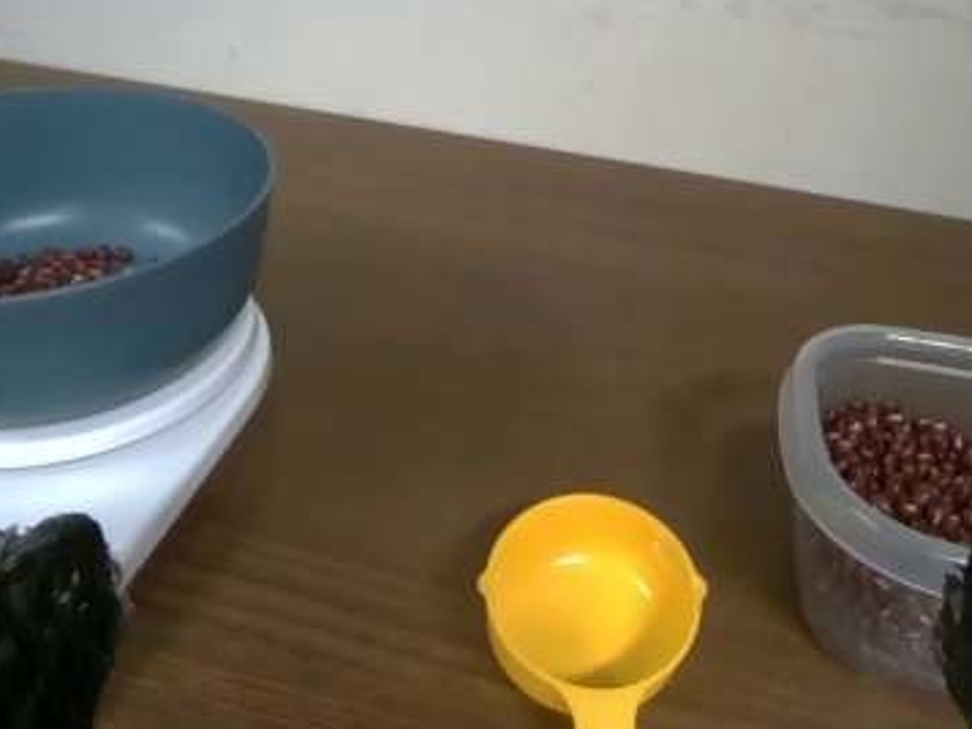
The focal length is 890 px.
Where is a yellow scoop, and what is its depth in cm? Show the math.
Location: (594, 588)
Endpoints: (496, 547), (676, 665)
Size in the image = √((676 − 496)² + (665 − 547)²) = 215 px
Actual size ≈ 6.6 cm
Distance from the camera = focal length × actual size ÷ size in the image = 890 × 6.6 ÷ 215 = 27.3 cm
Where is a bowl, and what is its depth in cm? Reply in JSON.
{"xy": [1, 175], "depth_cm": 36.6}
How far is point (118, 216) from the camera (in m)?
0.38
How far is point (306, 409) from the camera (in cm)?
37.0
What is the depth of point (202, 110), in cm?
37.1
